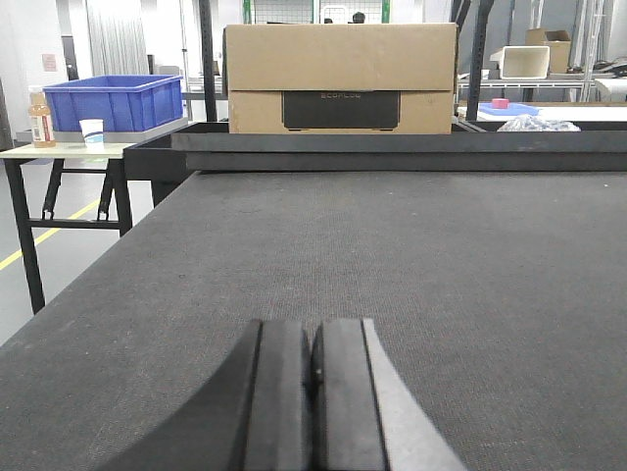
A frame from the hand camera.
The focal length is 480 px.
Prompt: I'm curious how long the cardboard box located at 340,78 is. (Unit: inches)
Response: 18.3 in or so.

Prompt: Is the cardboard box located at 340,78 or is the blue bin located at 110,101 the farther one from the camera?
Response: The blue bin is more distant.

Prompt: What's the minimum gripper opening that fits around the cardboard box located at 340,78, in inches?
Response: Looks like 8.3 in.

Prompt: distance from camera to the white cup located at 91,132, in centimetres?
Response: Its depth is about 151.0 cm.

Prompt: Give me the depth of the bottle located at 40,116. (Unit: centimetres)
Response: Looks like 152.5 cm.

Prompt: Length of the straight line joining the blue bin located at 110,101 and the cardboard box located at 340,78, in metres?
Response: Looks like 0.925 m.

